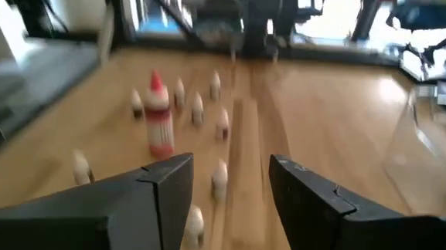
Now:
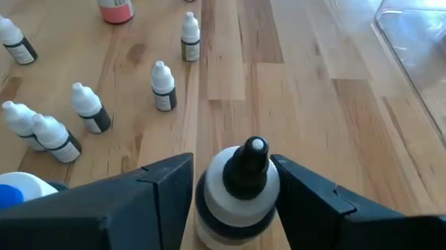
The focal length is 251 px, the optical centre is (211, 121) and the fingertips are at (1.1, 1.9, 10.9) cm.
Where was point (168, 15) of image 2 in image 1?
[203, 151]
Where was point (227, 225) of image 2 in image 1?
out of view
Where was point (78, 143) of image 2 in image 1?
out of view
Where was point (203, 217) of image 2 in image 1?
out of view
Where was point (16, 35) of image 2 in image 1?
[85, 169]
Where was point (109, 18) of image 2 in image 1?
[155, 155]
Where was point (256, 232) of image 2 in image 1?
out of view
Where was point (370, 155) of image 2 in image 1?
out of view
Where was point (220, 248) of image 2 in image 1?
out of view
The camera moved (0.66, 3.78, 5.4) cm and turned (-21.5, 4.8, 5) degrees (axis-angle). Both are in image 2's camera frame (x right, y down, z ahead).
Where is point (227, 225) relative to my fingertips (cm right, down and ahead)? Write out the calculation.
In image 1: out of view, so can't triangulate
Estimated depth ≈ 9.1 cm
Right of the camera = (x − centre x) × depth ÷ focal length = (227 − 211) × 9.1 ÷ 251 = 0.6 cm
Down from the camera = (y − centre y) × depth ÷ focal length = (225 − 121) × 9.1 ÷ 251 = 3.8 cm
Offset = (right, down, depth) − fingertips = (0.6, 3.8, 9.1) − (1.1, 1.9, 10.9) = (-0.5, 1.9, -1.8) cm
Between the fingers? maybe
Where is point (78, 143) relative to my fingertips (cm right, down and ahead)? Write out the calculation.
In image 1: out of view, so can't triangulate
Estimated depth ≈ 19.1 cm
Right of the camera = (x − centre x) × depth ÷ focal length = (78 − 211) × 19.1 ÷ 251 = -10.1 cm
Down from the camera = (y − centre y) × depth ÷ focal length = (143 − 121) × 19.1 ÷ 251 = 1.7 cm
Offset = (right, down, depth) − fingertips = (-10.1, 1.7, 19.1) − (1.1, 1.9, 10.9) = (-11.2, -0.2, 8.2) cm
Between the fingers? no
